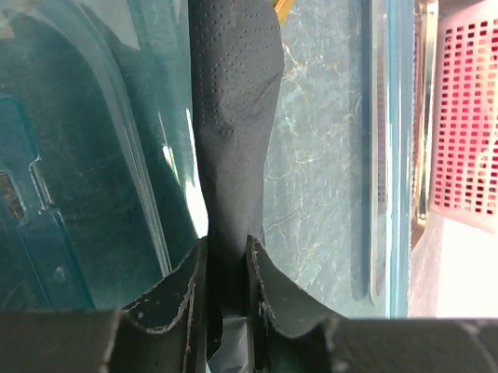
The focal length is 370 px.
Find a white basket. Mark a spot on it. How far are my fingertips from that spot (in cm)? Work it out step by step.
Where the fingertips would meet: pixel (228, 245), depth: about 14.9 cm
White basket: pixel (480, 58), depth: about 46.2 cm
Ahead = object depth - fingertip depth = 46.2 - 14.9 = 31.3 cm
Right of the fingertips: about 32.0 cm
Down from the fingertips: about -20.0 cm
Total distance = sqrt(ahead^2 + right^2 + down^2) = sqrt(31.3^2 + 32.0^2 + (-20.0)^2) = 49.0 cm
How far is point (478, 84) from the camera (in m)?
0.470
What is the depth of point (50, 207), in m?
0.117
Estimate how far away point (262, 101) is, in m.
0.112
